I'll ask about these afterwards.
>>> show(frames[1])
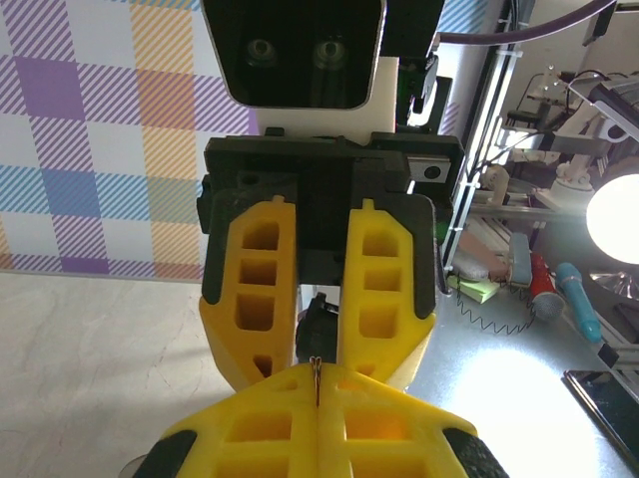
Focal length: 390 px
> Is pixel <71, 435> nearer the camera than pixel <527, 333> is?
yes
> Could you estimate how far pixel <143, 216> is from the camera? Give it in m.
0.721 m
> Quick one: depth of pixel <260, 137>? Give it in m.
0.140 m
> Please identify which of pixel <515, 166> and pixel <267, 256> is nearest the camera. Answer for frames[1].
pixel <267, 256>
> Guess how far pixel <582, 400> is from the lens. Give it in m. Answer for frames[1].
0.548 m
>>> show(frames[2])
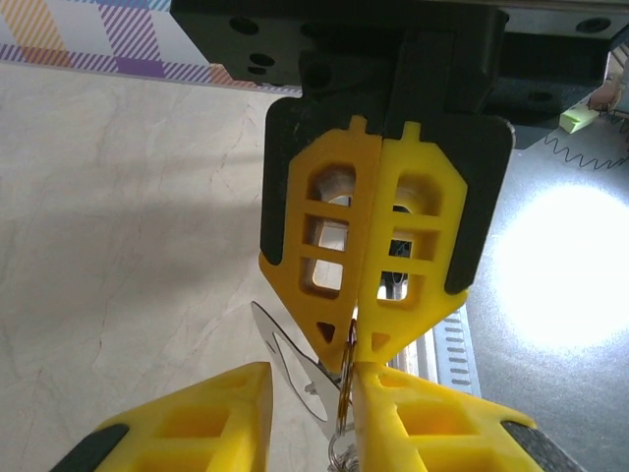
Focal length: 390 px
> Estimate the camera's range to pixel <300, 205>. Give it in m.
0.090 m
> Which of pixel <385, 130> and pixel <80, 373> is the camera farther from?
pixel <80, 373>
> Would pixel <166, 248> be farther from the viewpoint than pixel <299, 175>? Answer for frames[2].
yes
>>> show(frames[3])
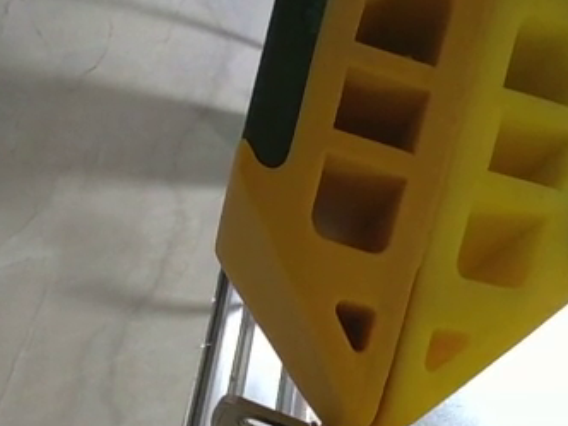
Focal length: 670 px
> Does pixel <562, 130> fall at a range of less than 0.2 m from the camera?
yes
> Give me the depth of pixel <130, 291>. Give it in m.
0.383 m
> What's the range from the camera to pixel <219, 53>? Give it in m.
0.523 m
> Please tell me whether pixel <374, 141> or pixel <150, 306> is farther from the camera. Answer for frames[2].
pixel <150, 306>
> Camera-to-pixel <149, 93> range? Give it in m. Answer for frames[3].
0.474 m
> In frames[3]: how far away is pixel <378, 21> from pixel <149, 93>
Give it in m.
0.406 m
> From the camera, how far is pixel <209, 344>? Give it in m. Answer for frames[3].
0.384 m
